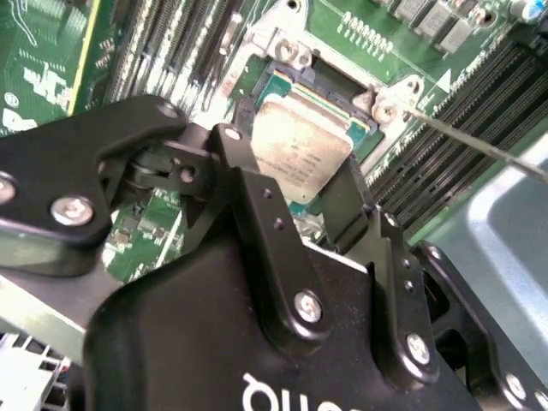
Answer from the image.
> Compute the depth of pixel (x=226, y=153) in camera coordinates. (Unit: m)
Close to 0.101 metres.
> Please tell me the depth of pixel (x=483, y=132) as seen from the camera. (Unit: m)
Looks like 0.144 metres.
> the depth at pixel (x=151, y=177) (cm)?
It's about 10.4 centimetres away.
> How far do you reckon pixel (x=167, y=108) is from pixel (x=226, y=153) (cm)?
Looks like 2.5 centimetres.
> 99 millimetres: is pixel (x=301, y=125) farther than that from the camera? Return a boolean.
true
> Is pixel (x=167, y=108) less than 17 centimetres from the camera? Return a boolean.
true
